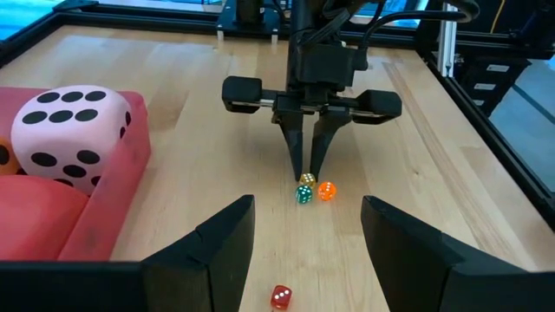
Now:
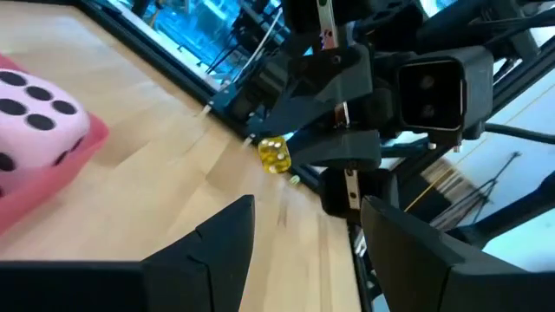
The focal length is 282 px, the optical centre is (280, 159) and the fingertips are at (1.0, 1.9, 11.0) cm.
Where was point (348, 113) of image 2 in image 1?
out of view
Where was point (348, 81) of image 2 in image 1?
out of view
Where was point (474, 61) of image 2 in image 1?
out of view
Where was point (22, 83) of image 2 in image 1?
[57, 97]
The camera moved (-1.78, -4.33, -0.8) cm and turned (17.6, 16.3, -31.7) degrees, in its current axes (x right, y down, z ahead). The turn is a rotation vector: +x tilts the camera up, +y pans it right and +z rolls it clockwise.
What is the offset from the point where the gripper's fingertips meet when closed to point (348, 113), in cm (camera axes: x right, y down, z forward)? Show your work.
In image 1: out of view, so can't triangulate
Depth ~ 18.4 cm
Right of the camera = (x - centre x) * depth / focal length = (348 - 280) * 18.4 / 282 = 4.4 cm
Down from the camera = (y - centre y) * depth / focal length = (113 - 159) * 18.4 / 282 = -3.0 cm
Offset = (right, down, depth) - fingertips = (4.4, -3.0, 18.4) - (1.0, 1.9, 11.0) = (3.4, -4.9, 7.4) cm
Would the fingertips close on that exact spot? no
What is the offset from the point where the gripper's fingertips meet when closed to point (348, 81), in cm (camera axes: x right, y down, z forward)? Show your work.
In image 1: out of view, so can't triangulate
Depth ~ 16.7 cm
Right of the camera = (x - centre x) * depth / focal length = (348 - 280) * 16.7 / 282 = 4.0 cm
Down from the camera = (y - centre y) * depth / focal length = (81 - 159) * 16.7 / 282 = -4.6 cm
Offset = (right, down, depth) - fingertips = (4.0, -4.6, 16.7) - (1.0, 1.9, 11.0) = (3.0, -6.5, 5.7) cm
Would the fingertips close on that exact spot? no
